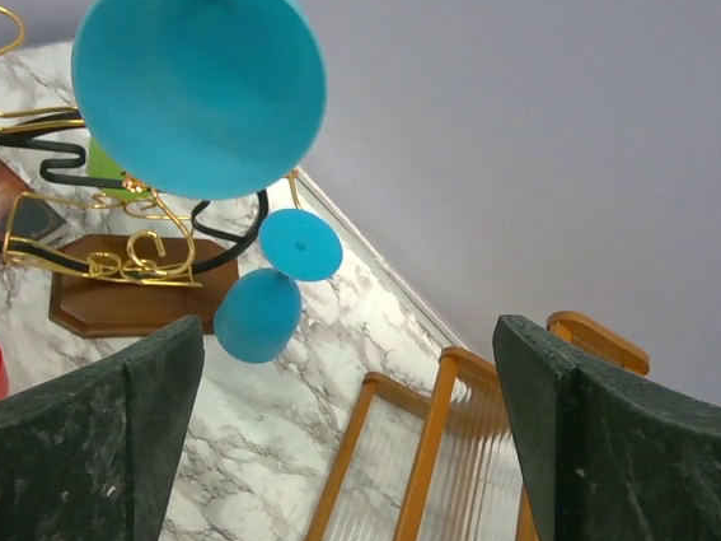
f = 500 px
Input: Please compare the surface at (127, 250) and the surface at (654, 149) and say which is nearer to the camera.
Output: The surface at (654, 149).
Input: If I'm looking through this camera, how far away is the surface at (642, 204)?
Output: Around 20.9 inches.
Input: Is the surface at (459, 495) in excess of 20 inches from the lens? (Y/N)
Output: Y.
Input: Depth reading at the surface at (178, 61)?
Output: Around 7.6 inches.
Input: What's the distance to the surface at (566, 451) from the camera position?
Output: Around 3.8 inches.
Input: Range to the surface at (577, 517)?
Output: Around 3.7 inches.
